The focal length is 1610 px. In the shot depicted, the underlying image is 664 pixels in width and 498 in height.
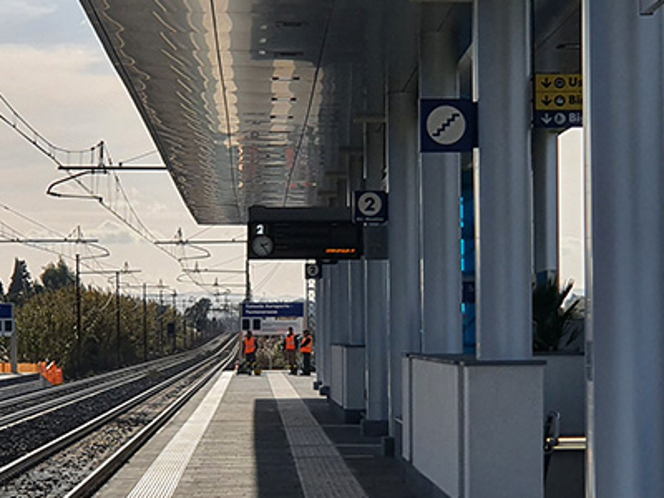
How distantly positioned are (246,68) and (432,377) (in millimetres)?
6773

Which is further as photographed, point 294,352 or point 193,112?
point 294,352

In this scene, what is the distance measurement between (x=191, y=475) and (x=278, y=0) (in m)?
6.58

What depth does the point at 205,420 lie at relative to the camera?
109ft

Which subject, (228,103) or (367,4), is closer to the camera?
(367,4)

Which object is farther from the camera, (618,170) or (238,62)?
(238,62)

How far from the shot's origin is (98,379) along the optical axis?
2749 inches

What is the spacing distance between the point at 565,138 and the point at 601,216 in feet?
63.0

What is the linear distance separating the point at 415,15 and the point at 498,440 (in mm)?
6011

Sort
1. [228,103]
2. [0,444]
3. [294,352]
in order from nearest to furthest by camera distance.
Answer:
[228,103]
[0,444]
[294,352]

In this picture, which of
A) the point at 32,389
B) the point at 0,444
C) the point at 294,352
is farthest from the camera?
the point at 294,352

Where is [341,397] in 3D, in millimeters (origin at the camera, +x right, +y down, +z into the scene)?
(188, 3081, 33318)

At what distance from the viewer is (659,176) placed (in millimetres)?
8463

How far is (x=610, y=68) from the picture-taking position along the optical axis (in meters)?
8.45

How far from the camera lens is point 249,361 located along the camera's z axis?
75258 millimetres

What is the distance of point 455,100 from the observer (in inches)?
535

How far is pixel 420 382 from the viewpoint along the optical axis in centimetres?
1591

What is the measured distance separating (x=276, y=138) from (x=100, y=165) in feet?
27.3

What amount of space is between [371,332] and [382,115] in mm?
3661

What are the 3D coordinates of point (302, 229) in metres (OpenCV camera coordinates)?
(-0.40, -0.26, 22.34)

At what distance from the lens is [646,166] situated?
8.44 m

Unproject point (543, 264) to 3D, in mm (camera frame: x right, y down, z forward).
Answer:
(3500, 263, 26646)

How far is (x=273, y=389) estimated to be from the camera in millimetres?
51260
